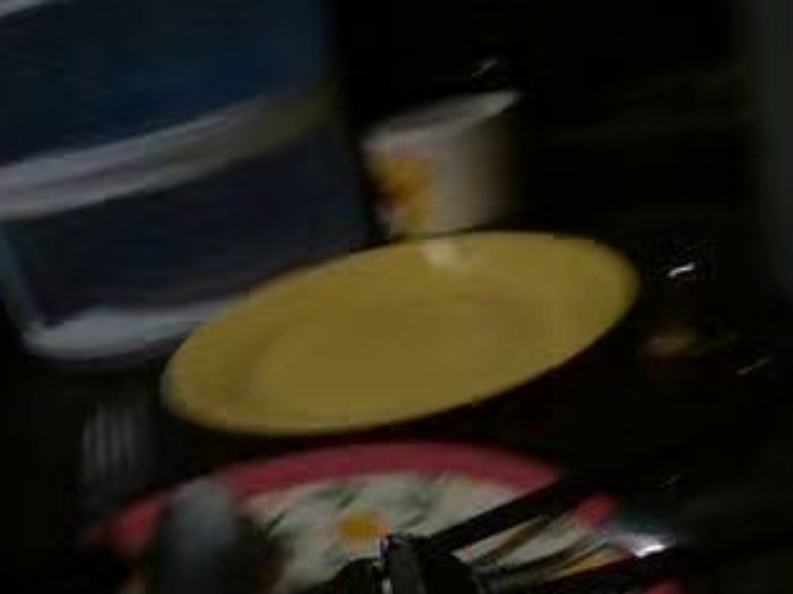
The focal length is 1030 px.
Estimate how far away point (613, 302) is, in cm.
43.4
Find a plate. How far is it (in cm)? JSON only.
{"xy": [391, 335], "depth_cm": 50.8}
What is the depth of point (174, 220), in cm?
58.7
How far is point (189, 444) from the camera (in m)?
0.454
